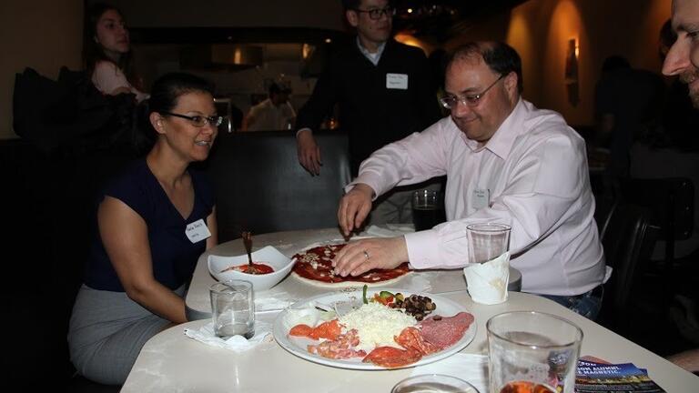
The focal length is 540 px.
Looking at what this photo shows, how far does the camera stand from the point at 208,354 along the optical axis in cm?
109

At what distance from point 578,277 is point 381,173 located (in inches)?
36.8

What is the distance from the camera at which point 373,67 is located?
3.19 meters

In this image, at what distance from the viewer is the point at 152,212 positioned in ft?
6.65

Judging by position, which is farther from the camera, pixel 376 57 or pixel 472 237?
pixel 376 57

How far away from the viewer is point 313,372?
3.31 ft

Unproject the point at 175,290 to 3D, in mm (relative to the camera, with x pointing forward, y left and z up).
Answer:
(2182, 710, -384)

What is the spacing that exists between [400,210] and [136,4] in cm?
545

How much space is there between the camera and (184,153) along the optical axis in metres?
2.20

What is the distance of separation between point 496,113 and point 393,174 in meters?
0.63

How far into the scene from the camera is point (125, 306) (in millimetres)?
1988

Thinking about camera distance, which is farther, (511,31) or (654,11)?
(511,31)

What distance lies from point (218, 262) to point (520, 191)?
969mm

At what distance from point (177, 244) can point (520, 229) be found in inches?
51.1

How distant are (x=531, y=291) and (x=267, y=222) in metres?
1.78

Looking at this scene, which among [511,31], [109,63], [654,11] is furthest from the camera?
[511,31]

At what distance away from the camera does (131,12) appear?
6.81m

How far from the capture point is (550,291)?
184 cm

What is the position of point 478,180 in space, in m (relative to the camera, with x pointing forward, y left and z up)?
(2.10, -0.50, 0.06)

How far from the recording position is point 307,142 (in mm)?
3119

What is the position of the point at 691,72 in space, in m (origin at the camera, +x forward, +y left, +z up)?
(1.29, -0.82, 0.30)

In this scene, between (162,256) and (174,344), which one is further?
(162,256)

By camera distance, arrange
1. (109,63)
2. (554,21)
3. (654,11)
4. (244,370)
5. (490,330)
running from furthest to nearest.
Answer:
(554,21)
(654,11)
(109,63)
(244,370)
(490,330)
